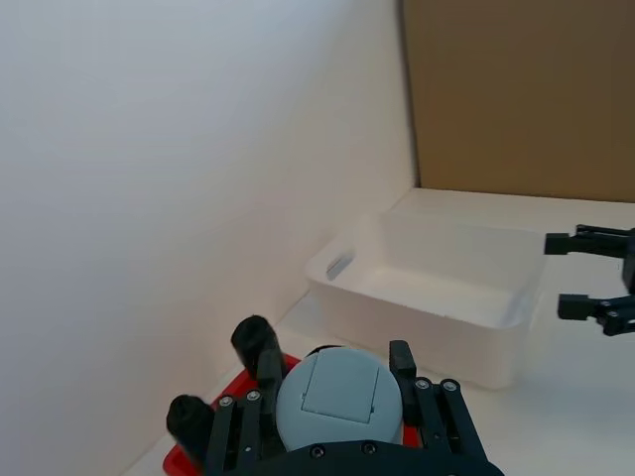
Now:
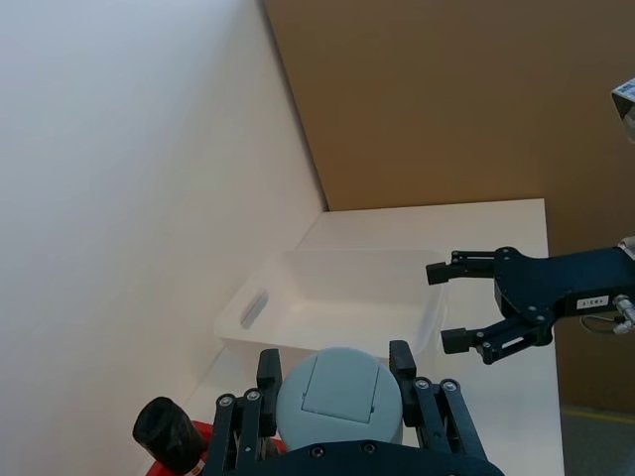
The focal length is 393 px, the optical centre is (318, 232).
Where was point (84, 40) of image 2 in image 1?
out of view
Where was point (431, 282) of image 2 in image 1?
[547, 251]
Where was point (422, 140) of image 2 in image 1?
[538, 124]
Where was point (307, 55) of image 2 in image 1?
[430, 21]
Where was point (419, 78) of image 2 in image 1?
[549, 56]
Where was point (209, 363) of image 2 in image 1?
[289, 306]
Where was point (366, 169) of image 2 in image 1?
[469, 148]
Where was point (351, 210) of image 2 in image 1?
[444, 190]
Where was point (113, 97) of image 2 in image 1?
[248, 38]
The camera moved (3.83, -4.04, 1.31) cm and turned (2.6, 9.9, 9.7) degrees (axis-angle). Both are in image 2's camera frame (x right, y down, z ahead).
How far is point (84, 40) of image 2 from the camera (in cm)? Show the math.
Match in image 1: out of view, so can't triangulate
Estimated depth ≈ 46.6 cm
